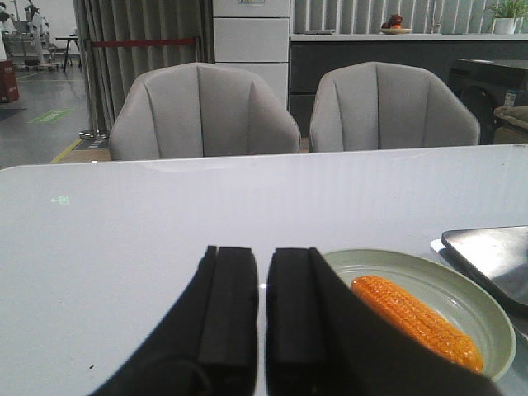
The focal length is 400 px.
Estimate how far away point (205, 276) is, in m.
0.096
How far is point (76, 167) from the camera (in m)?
0.807
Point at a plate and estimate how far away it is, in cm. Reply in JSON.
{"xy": [446, 290], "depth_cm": 41.1}
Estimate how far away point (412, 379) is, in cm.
6.1
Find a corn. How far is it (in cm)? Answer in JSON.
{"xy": [391, 301], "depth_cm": 34.9}
